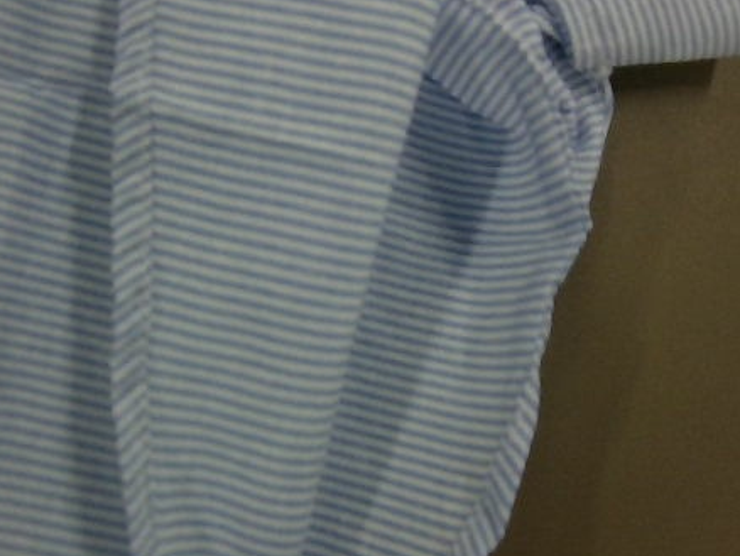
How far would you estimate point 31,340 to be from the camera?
14.5 centimetres

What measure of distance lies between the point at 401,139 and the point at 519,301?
0.157 ft

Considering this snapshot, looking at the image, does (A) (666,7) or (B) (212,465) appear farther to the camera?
(A) (666,7)

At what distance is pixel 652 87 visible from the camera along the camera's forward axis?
186 millimetres

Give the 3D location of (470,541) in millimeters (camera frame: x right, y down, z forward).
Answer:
(20, 54, 166)

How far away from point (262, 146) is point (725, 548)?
0.477ft

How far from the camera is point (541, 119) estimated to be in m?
0.166

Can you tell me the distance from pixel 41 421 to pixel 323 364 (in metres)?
0.054

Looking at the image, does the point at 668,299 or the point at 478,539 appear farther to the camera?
the point at 668,299

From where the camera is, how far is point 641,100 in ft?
0.606

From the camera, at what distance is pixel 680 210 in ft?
0.617

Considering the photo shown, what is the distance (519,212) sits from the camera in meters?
0.172

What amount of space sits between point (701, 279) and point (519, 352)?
0.053 meters

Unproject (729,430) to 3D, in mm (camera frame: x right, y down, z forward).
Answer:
(84, 36, 193)

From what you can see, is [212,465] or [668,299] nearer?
[212,465]

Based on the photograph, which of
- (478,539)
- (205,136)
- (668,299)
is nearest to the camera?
(205,136)

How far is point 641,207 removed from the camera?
0.186 metres

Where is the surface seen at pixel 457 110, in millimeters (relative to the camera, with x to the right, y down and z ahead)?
(19, -37, 170)

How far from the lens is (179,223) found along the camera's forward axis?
13.9cm

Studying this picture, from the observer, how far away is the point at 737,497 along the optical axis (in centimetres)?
19.4

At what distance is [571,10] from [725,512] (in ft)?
0.400

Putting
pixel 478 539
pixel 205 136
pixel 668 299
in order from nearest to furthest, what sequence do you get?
pixel 205 136, pixel 478 539, pixel 668 299

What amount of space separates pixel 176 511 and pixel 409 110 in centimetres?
8.5
